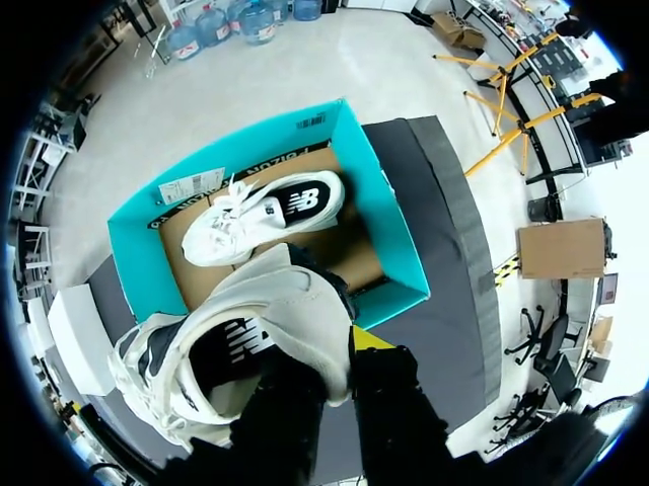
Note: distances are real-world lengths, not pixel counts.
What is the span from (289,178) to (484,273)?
0.492m

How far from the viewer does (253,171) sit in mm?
338

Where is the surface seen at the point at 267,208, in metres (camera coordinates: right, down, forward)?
(-0.102, -0.058, 0.284)

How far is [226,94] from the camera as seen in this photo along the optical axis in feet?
3.374

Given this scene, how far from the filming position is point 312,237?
372 mm

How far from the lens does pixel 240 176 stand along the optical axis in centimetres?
33.4

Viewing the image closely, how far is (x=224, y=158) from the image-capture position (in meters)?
0.246

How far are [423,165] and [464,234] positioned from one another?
184 millimetres

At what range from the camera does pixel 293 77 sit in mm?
1095

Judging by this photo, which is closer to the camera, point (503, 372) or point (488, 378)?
point (488, 378)

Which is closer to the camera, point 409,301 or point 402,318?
point 409,301

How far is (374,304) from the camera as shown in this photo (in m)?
0.299

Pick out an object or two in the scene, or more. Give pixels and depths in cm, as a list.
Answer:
- shoebox [390,217]: 26.4 cm

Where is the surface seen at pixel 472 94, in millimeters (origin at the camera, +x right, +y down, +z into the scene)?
(1165, -1367, 1230)

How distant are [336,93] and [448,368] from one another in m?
1.546

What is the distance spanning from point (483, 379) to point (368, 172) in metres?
0.693

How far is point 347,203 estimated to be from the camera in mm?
378
